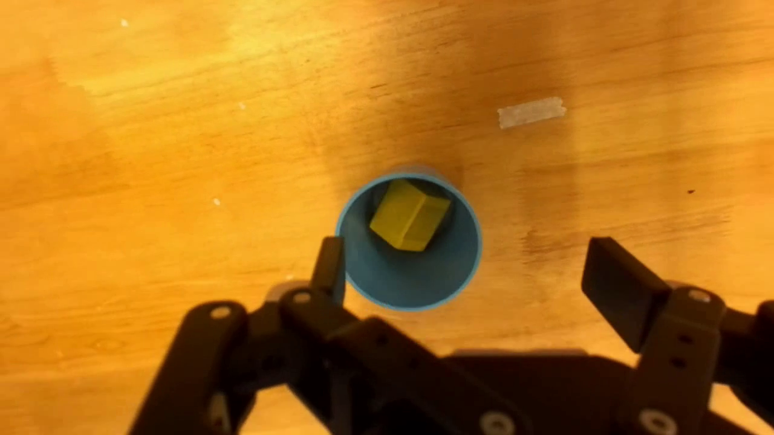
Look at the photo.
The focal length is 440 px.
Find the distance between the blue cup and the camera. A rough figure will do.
11 in

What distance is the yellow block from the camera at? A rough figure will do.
11 in

